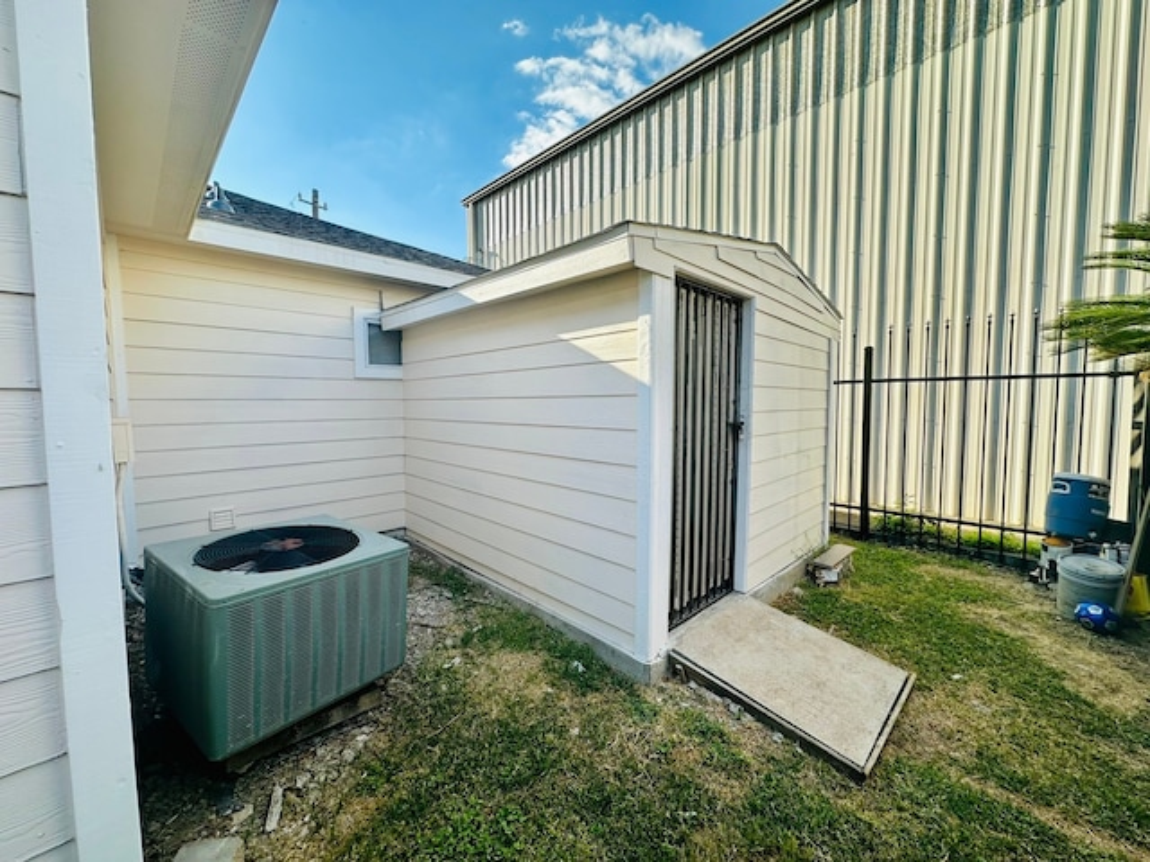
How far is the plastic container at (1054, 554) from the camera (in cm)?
367.6
